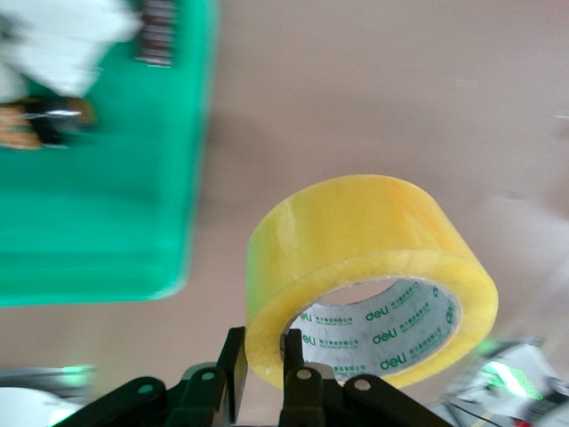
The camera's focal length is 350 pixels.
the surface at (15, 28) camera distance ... 9.0 inches
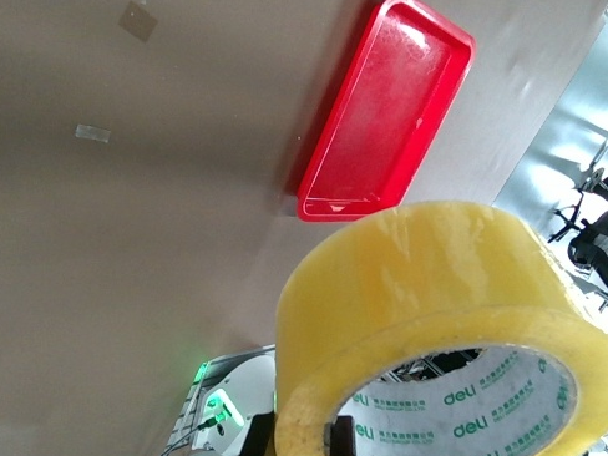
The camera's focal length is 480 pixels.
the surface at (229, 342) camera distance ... 33.4 inches
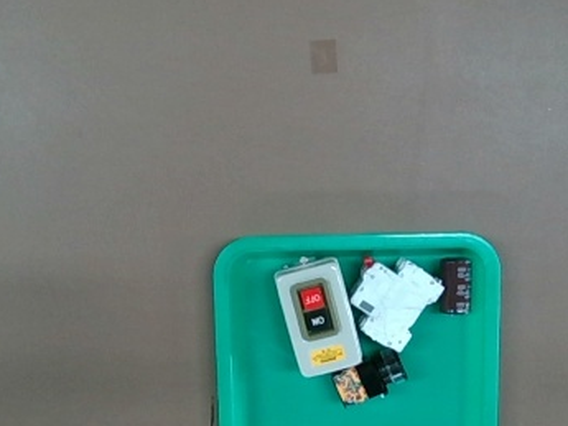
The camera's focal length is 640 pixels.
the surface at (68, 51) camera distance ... 23.5 inches
